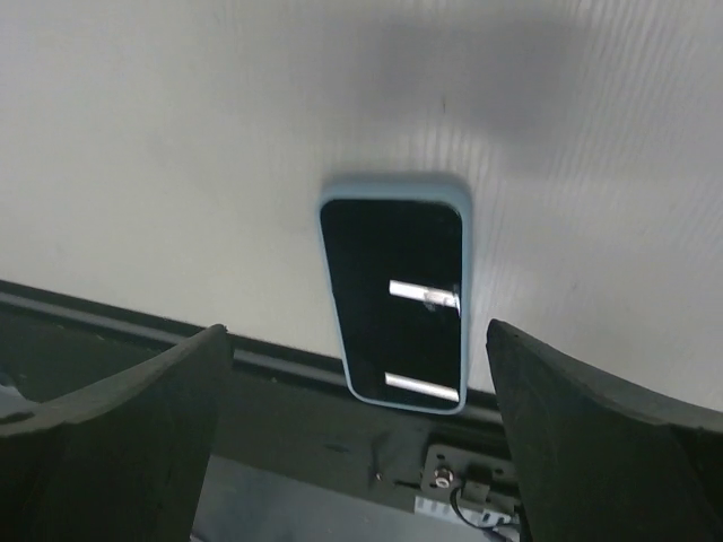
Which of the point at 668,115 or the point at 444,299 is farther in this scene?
the point at 444,299

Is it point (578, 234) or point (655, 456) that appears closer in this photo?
point (655, 456)

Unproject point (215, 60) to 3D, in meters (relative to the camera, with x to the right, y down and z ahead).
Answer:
(-0.066, -0.097, 0.196)

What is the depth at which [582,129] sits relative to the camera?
0.566 ft

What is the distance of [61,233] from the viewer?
0.964 feet

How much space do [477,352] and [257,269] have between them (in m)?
0.139

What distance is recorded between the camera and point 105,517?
7.6cm

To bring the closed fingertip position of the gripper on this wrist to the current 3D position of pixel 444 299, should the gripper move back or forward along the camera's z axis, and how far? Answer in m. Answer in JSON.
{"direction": "forward", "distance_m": 0.079}

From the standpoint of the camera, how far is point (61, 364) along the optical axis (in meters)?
0.390

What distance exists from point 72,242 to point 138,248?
0.054 m

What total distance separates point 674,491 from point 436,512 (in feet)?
1.129

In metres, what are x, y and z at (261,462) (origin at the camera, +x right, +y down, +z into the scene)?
(-0.090, 0.165, 0.390)

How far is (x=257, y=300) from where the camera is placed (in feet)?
0.918

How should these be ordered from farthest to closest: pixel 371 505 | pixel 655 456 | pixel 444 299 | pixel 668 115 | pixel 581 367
pixel 371 505, pixel 444 299, pixel 668 115, pixel 581 367, pixel 655 456

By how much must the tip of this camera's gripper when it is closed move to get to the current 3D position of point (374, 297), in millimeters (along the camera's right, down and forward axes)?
(8, -6, 90)

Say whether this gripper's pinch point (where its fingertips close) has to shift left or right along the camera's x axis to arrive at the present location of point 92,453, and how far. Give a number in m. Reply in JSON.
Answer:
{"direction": "left", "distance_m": 0.043}

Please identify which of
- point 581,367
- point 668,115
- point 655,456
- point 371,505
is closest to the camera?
point 655,456

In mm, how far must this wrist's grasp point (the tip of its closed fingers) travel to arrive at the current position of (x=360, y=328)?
107

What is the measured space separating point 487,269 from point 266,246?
0.401 ft

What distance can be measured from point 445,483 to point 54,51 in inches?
14.44

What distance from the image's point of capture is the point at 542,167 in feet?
0.607

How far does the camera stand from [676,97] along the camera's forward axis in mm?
158

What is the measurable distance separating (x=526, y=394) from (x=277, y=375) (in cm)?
23.1

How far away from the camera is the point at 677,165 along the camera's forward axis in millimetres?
171

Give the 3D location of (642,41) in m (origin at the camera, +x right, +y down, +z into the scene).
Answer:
(0.097, -0.082, 0.151)

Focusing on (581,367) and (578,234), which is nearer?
(581,367)

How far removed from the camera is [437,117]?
0.185 meters
